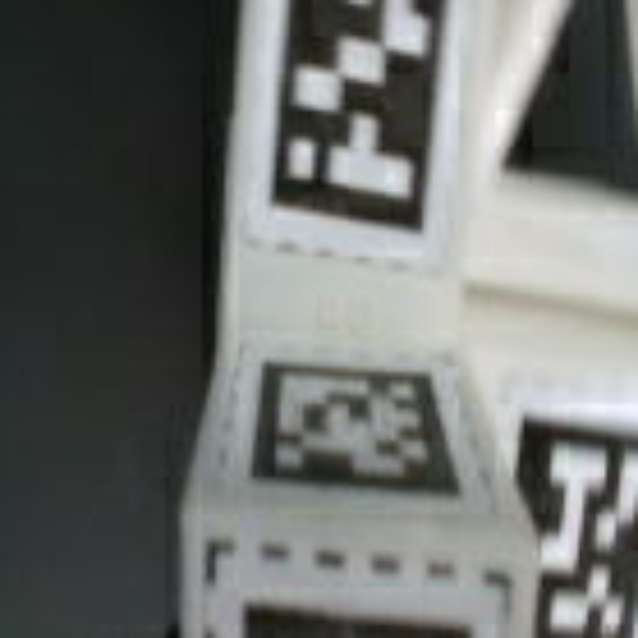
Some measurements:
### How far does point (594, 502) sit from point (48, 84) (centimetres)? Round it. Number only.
14

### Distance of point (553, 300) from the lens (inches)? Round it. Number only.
5

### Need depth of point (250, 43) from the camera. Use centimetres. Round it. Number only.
10

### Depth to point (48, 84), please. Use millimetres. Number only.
180

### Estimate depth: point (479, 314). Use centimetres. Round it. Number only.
12

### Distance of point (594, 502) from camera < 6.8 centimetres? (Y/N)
N

